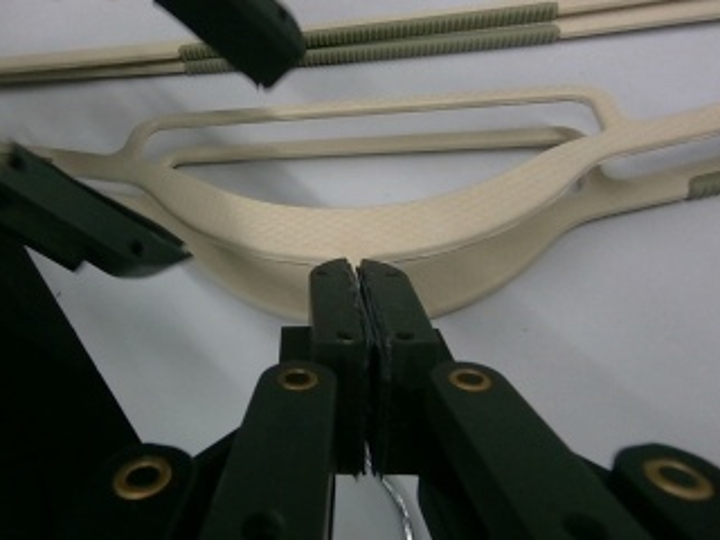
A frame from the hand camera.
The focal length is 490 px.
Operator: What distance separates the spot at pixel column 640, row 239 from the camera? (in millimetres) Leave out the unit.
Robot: 154
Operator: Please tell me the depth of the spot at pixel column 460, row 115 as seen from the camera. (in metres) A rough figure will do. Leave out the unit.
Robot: 0.18
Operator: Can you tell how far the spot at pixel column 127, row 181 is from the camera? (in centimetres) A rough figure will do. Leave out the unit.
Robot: 14
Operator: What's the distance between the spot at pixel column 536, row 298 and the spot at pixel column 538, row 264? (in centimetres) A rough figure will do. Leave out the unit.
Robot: 1
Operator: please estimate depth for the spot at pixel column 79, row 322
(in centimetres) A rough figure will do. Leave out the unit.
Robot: 16
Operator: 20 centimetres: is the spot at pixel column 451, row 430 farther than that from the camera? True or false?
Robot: false
